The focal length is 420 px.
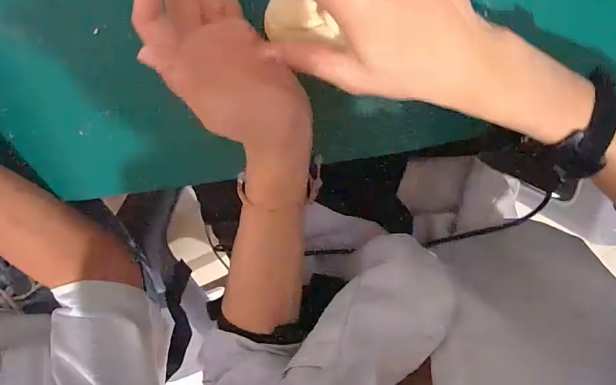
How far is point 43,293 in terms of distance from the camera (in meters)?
0.32

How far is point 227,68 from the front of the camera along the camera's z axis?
0.21 meters

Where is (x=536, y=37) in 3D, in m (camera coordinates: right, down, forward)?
(0.190, -0.122, 0.290)

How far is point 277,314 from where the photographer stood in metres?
0.31

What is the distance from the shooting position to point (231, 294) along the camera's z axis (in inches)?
12.18

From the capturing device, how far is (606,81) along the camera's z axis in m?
0.31

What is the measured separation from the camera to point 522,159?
0.27 metres

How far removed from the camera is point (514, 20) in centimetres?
28.5

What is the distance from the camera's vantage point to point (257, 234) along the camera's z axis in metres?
0.28

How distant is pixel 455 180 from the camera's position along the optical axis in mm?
455
